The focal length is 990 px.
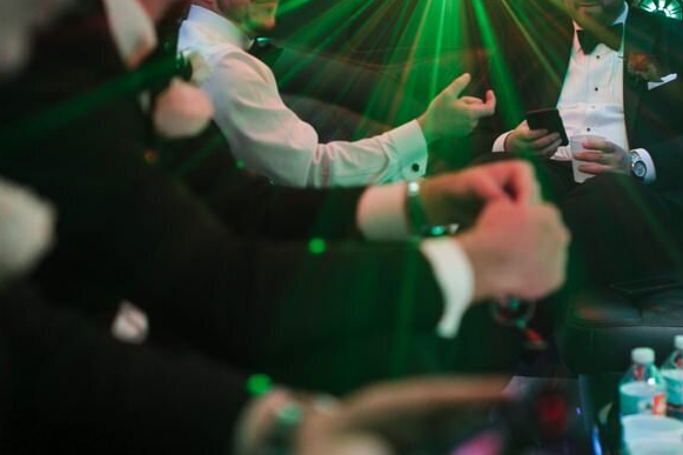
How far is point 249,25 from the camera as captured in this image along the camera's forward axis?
134 inches

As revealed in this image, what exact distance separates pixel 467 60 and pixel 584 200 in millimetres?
1793

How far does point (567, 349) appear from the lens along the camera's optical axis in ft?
10.7

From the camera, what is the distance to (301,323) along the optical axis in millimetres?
1470

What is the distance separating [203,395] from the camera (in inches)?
47.0

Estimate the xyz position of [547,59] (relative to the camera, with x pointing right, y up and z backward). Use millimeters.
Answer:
(948, 774, -4497)

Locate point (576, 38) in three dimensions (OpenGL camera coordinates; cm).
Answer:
(104, 83, -430)

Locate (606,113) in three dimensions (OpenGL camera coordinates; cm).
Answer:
(113, 49, -416)

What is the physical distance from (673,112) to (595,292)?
3.36 feet

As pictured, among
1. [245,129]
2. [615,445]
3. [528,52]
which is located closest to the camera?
[615,445]

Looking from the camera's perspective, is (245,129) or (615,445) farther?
(245,129)

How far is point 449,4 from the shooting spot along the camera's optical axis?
6.44 metres

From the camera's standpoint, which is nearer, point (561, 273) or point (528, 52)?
point (561, 273)

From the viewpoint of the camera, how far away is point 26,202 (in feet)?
3.45

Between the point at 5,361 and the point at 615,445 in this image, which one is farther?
the point at 615,445

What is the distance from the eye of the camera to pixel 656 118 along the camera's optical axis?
4.02 metres

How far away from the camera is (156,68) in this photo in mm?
1582

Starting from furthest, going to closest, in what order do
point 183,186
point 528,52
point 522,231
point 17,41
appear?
point 528,52, point 183,186, point 522,231, point 17,41

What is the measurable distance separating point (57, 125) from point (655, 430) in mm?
1343

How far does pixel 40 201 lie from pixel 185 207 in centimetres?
30

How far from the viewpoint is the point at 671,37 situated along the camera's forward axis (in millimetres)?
4004

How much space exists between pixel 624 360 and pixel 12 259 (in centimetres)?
248

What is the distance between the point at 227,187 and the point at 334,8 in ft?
15.9
